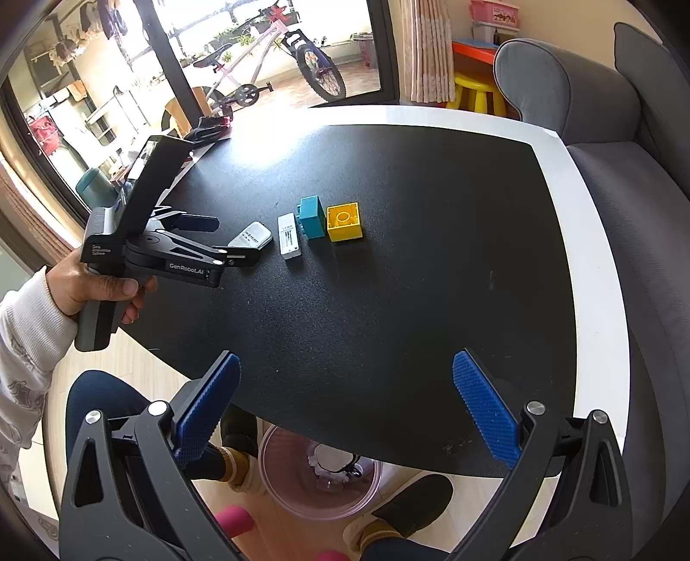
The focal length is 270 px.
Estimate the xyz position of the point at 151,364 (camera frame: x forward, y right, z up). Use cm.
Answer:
(74.5, -70.9, -30.9)

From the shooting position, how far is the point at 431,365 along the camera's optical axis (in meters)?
0.19

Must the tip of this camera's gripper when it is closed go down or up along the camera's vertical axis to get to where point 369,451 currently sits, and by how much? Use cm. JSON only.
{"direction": "down", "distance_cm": 8.6}

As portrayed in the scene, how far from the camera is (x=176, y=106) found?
1070 millimetres

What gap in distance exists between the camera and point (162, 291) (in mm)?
284

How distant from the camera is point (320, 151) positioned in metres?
0.37

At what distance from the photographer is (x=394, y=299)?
222mm

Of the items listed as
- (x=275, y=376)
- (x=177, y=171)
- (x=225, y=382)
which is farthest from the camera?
(x=275, y=376)

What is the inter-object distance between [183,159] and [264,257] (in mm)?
142

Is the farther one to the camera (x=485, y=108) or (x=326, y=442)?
(x=485, y=108)

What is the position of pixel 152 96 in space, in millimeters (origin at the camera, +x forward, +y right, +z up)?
(1742, -2052, 1960)

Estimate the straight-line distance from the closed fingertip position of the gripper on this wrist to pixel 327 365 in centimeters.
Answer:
8.1

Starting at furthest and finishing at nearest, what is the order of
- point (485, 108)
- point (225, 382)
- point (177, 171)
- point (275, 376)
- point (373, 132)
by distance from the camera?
point (485, 108)
point (373, 132)
point (275, 376)
point (177, 171)
point (225, 382)

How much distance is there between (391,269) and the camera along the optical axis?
0.24 m

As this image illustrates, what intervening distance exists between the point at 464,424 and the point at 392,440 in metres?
0.05

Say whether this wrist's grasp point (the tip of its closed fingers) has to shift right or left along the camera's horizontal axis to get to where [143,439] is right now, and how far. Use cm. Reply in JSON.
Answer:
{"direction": "left", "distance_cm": 5.8}

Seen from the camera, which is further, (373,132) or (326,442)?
(373,132)

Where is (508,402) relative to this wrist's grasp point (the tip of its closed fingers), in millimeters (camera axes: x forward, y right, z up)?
(-60, 53, -4)

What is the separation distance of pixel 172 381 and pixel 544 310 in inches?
37.76

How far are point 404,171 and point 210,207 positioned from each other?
0.28 metres

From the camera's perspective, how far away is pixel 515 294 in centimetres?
20.0

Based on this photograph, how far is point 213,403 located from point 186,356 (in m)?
0.19

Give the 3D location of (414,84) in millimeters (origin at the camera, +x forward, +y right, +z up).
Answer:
(1018, 341, 959)

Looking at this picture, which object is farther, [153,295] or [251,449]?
[251,449]

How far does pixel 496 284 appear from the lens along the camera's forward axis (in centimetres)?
20.9

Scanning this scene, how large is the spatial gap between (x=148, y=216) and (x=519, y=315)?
0.31m

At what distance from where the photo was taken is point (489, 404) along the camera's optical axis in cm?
7.5
